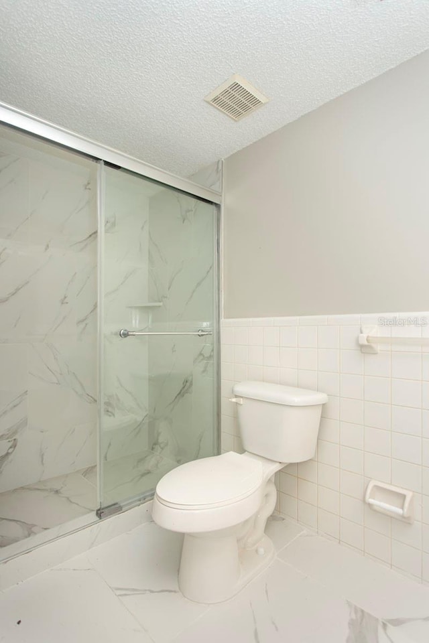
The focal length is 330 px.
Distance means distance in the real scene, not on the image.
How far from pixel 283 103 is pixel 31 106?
47.1 inches

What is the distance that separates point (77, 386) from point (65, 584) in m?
1.14

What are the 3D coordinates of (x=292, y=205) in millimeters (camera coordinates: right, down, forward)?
(394, -583, 1648)

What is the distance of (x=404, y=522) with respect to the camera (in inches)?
49.6

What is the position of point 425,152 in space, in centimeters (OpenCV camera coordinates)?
(80, -64, 124)

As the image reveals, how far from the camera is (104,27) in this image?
1.16 metres

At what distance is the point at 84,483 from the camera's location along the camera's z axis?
1.97 meters

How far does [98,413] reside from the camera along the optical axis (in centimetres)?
157

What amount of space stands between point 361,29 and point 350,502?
6.05ft

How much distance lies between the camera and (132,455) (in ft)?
5.74

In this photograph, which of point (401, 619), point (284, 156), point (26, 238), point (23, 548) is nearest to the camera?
point (401, 619)

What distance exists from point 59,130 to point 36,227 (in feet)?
2.74

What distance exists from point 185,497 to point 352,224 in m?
1.28

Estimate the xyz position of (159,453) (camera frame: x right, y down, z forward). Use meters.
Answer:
(-0.32, 0.77, 1.90)

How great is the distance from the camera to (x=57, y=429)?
2104 mm

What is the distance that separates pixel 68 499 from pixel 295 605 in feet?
4.07

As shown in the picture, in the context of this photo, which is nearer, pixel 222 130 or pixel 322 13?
pixel 322 13

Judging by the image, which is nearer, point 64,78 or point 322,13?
point 322,13

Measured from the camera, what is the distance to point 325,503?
150cm

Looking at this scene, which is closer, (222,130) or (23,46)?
(23,46)

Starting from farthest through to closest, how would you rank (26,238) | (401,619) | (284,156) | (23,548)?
(26,238) > (284,156) > (23,548) > (401,619)

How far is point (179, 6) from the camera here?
1085mm

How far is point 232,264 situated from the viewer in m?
1.96
